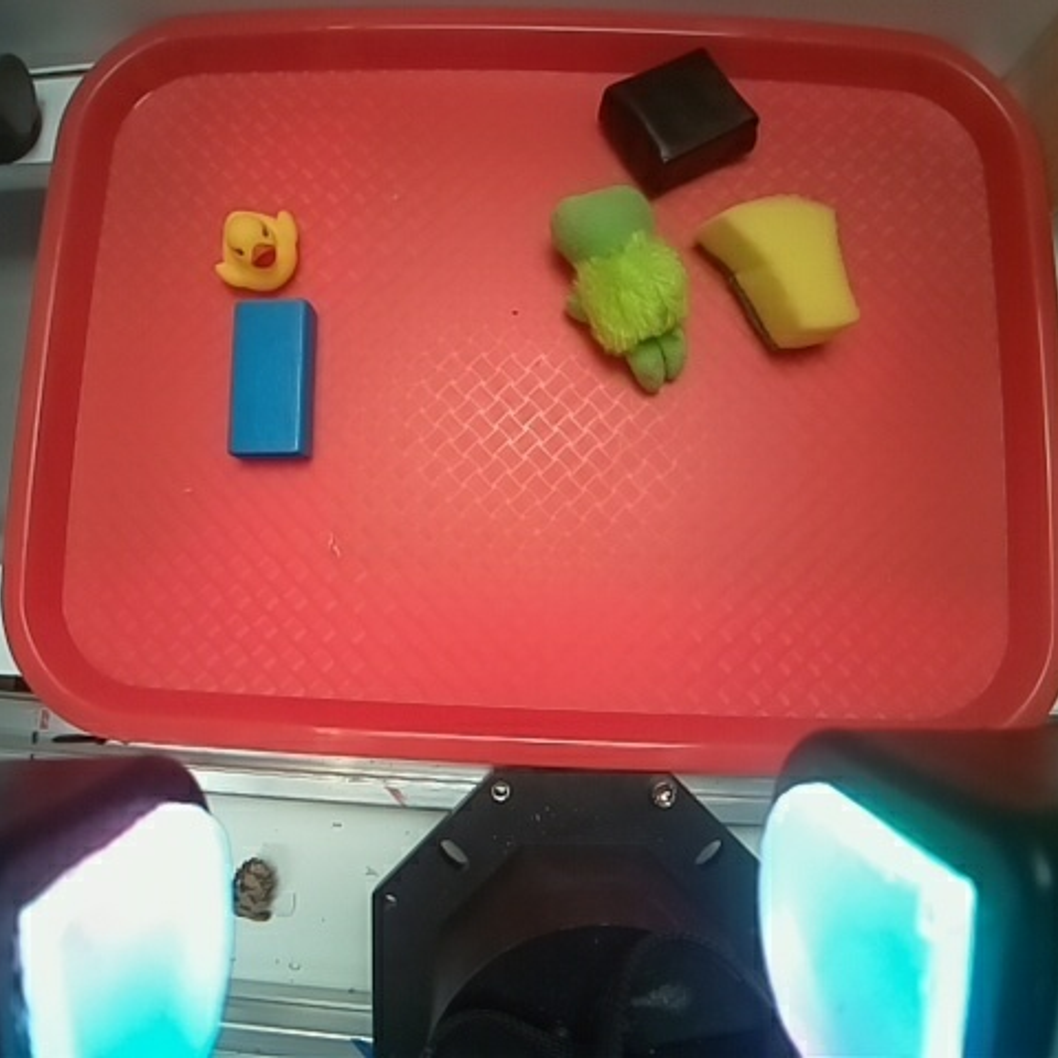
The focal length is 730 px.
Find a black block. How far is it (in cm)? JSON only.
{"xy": [677, 120], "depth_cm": 27.9}
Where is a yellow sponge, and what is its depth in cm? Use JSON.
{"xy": [785, 270], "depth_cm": 26.2}
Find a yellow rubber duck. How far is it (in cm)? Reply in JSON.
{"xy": [261, 247], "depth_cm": 28.0}
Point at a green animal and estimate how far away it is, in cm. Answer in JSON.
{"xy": [624, 278], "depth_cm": 26.2}
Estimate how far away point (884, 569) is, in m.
0.283
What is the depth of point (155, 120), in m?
0.307
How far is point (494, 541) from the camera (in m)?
0.287
